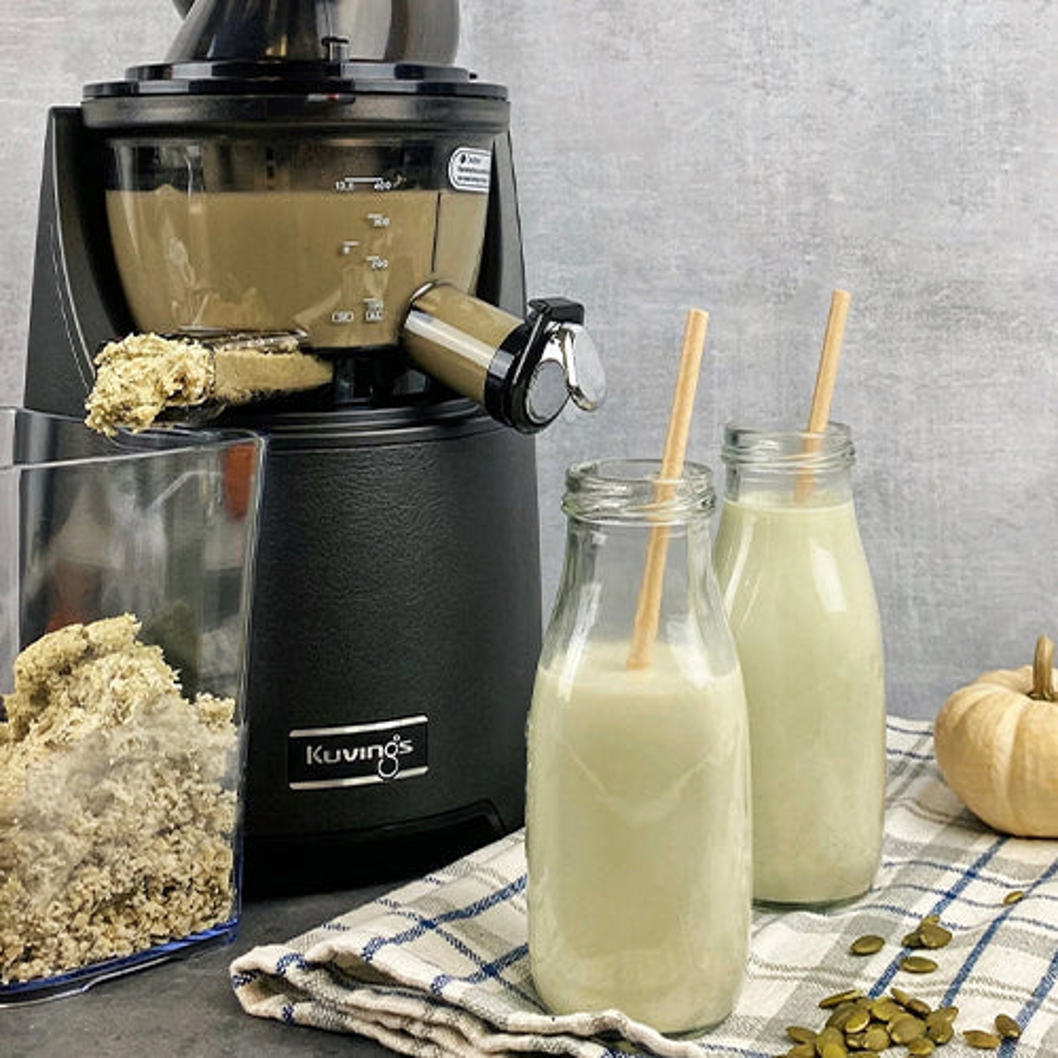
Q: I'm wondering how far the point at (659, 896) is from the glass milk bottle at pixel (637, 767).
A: 4.4 cm.
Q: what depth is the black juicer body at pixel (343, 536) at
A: 103.4 cm.
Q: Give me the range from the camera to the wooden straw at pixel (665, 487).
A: 92.0 cm.
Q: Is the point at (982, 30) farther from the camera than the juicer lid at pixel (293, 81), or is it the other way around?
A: The point at (982, 30).
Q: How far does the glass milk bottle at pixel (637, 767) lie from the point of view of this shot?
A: 91.1 cm.
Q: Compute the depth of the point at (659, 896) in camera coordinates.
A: 92.2 cm.
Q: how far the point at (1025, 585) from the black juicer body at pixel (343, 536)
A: 37.5 cm.
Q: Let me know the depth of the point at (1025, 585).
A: 127.4 cm.
